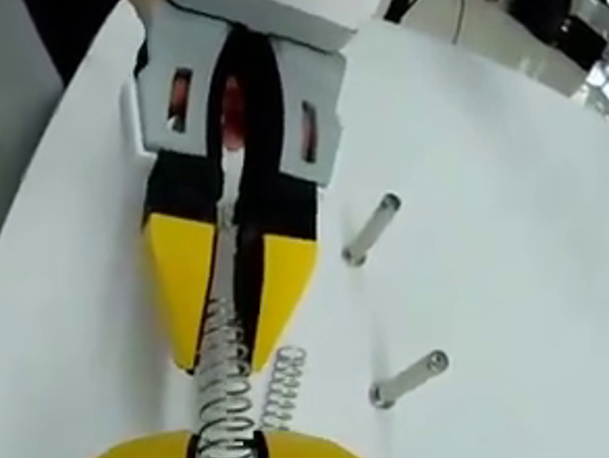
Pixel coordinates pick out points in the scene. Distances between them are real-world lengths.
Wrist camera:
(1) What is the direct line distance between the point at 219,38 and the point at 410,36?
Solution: 51.9 centimeters or so.
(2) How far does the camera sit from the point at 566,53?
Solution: It's roughly 405.4 centimeters from the lens.
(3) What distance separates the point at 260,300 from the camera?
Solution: That's 14.6 centimeters.
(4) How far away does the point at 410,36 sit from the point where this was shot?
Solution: Maybe 58.3 centimeters.
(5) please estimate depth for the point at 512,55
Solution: It's roughly 323.5 centimeters from the lens.
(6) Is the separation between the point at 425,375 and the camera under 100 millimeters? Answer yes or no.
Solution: no
